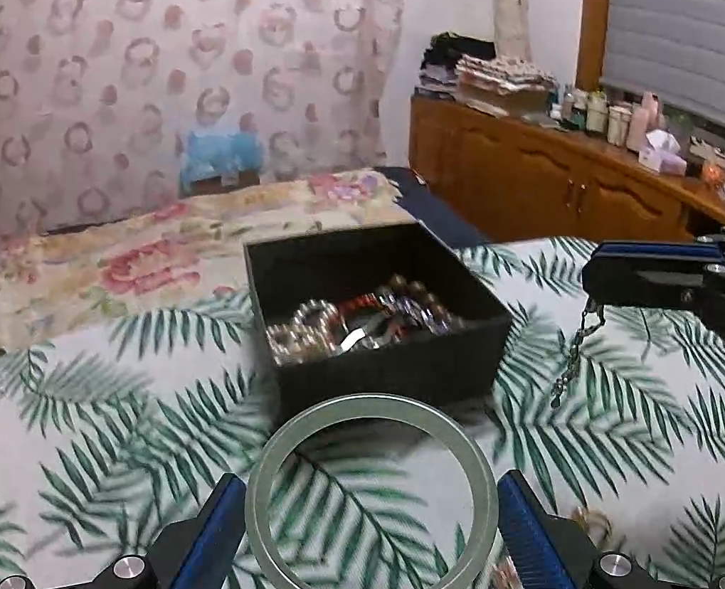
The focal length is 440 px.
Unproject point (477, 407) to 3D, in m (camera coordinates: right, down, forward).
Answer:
(0.067, 0.065, 0.245)

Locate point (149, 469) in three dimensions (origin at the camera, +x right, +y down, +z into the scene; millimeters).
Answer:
(-115, 89, 200)

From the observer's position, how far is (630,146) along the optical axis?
1.338 m

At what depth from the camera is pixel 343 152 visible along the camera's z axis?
2.125 meters

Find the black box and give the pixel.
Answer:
(394, 367)

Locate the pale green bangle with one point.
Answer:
[371,509]

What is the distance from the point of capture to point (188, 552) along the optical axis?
0.236 feet

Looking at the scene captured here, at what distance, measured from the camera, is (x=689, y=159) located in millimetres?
1178

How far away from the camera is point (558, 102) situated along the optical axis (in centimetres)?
166.7

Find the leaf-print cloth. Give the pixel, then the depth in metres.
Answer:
[90, 452], 0.205 metres

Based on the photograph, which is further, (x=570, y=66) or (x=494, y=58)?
(x=494, y=58)

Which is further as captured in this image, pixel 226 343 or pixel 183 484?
pixel 226 343

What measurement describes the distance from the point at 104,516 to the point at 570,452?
255 mm

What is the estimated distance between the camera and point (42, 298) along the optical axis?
0.880 metres

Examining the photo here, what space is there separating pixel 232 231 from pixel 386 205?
1.508 feet

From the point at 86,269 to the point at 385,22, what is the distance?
175.1 centimetres

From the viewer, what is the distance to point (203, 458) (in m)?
0.209

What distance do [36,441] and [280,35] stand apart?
2.021 meters

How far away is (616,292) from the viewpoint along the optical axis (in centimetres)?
13.3

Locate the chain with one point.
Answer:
(575, 349)

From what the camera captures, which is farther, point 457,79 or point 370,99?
point 370,99
